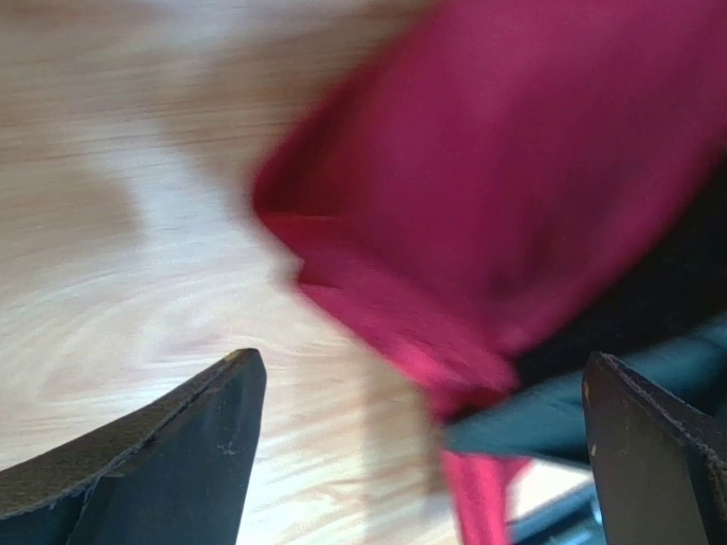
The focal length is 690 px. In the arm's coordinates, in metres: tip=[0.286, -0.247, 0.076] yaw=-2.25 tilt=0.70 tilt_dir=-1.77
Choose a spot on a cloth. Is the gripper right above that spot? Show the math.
Cloth: at (494, 165)
Where the gripper would land: (297, 256)
Offset right in the picture ≈ 0.070 m
Offset up in the picture ≈ 0.009 m
Picture right, in the arm's axes = (cos(yaw), sin(yaw)) = (cos(-2.25), sin(-2.25)) = (-0.628, -0.778)
Picture up, in the arm's axes = (-sin(yaw), cos(yaw)) = (0.778, -0.628)
Move = offset right × picture right + offset up × picture up = 0.070 × (-0.628, -0.778) + 0.009 × (0.778, -0.628) = (-0.037, -0.060) m
Target = tip + move = (0.286, -0.247) + (-0.037, -0.060) = (0.249, -0.307) m
Distance to move = √((-0.037)² + (-0.060)²) = 0.070 m
Lined up (within 0.02 m)? 0.070 ≥ 0.02, so no
